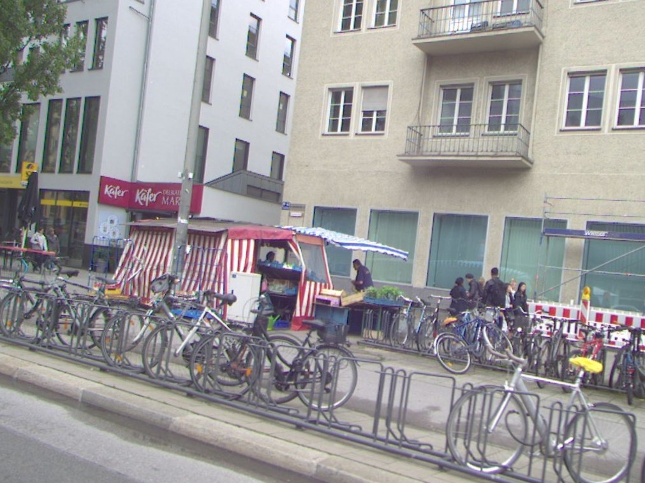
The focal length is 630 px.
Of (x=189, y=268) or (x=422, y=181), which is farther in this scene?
(x=422, y=181)

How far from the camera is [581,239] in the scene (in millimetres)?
18773

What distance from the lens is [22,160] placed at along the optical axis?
3461 cm

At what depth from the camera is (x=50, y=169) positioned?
109 feet

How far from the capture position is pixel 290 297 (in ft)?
47.3

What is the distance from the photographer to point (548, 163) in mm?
19633

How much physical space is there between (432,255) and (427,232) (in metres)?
0.79

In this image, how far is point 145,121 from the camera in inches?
1230

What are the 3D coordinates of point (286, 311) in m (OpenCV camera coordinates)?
(-0.84, 1.59, 14.93)

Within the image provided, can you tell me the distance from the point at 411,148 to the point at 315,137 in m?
4.41

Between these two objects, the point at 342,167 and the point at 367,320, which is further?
the point at 342,167

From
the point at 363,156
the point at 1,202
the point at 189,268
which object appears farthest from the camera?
the point at 1,202

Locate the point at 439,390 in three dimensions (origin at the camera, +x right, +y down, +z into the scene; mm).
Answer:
(1581, 1939, 8291)

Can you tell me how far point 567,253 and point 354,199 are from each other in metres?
8.20

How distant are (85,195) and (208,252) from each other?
18.9m

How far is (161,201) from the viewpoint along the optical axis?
29.6 meters

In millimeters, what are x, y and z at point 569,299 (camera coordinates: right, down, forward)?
(7607, 1718, 18769)

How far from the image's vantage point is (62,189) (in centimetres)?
3150

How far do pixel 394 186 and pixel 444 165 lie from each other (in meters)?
2.04

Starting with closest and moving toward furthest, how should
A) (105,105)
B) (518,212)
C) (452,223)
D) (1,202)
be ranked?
(518,212) → (452,223) → (105,105) → (1,202)

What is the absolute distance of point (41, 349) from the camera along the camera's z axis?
310 inches

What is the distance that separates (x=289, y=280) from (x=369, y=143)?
10.3 m

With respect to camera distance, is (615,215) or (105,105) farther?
(105,105)
